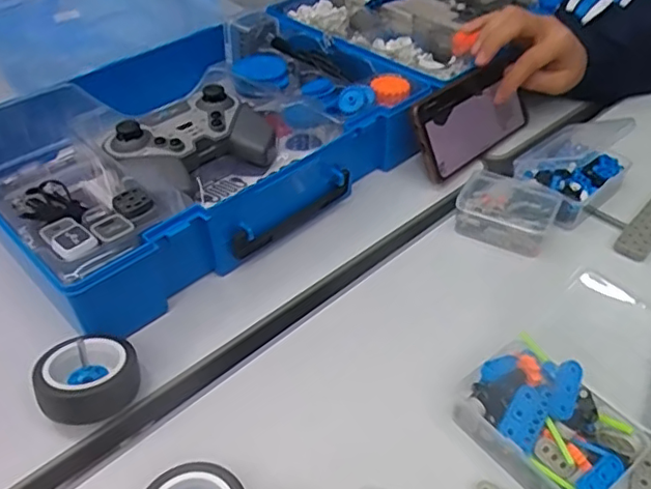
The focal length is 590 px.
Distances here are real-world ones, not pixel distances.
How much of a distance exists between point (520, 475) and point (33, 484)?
0.281 meters

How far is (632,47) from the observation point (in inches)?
24.15

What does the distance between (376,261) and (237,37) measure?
0.290 m

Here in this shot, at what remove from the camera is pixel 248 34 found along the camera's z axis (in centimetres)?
58.8

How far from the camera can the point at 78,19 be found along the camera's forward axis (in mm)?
659

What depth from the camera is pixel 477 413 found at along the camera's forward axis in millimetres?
339

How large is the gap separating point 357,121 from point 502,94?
0.163 meters

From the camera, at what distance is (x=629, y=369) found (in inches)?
15.31

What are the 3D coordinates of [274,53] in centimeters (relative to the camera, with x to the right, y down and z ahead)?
(-5.1, -19.0, 58.5)

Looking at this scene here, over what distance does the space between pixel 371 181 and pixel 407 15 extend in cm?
24.2

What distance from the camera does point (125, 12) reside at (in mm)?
694

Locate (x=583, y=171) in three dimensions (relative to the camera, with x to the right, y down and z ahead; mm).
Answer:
(222, -63, 506)

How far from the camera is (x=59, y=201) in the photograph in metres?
0.465

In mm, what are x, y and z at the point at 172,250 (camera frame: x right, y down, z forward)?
(-108, 4, 416)

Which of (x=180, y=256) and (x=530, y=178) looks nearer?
(x=180, y=256)

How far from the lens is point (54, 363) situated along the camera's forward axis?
0.361 metres

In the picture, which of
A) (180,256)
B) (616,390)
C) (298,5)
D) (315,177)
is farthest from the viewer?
(298,5)

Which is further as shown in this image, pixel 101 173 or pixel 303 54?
pixel 303 54

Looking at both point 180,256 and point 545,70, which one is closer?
point 180,256

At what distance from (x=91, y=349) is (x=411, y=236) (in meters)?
0.257

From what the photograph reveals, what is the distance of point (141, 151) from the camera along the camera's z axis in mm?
489

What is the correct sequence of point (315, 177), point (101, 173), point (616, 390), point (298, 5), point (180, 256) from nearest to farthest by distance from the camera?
point (616, 390), point (180, 256), point (315, 177), point (101, 173), point (298, 5)

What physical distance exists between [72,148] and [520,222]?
40.9 cm
